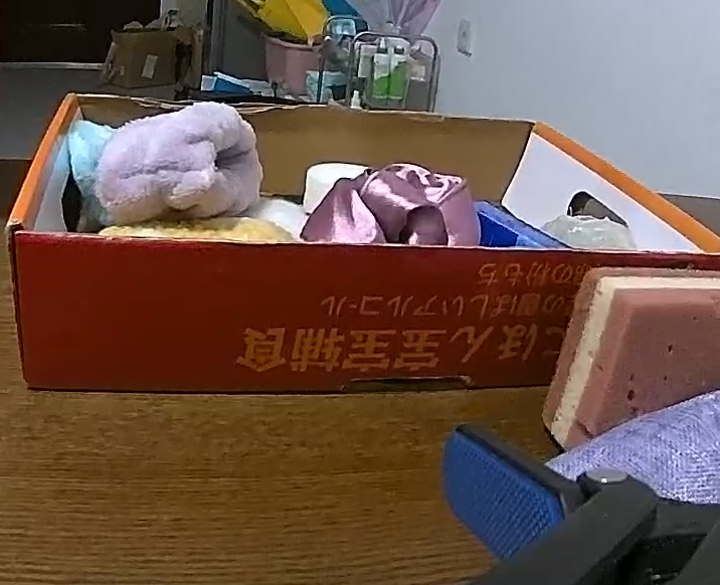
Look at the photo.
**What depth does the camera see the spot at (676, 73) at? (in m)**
Approx. 1.078m

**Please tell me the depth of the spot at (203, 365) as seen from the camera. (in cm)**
Approx. 28.9cm

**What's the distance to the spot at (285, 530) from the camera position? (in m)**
Approx. 0.238m

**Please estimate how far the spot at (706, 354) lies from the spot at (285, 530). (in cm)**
Approx. 17.9cm

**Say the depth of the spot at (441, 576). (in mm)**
Approx. 230mm

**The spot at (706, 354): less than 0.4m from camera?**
Yes

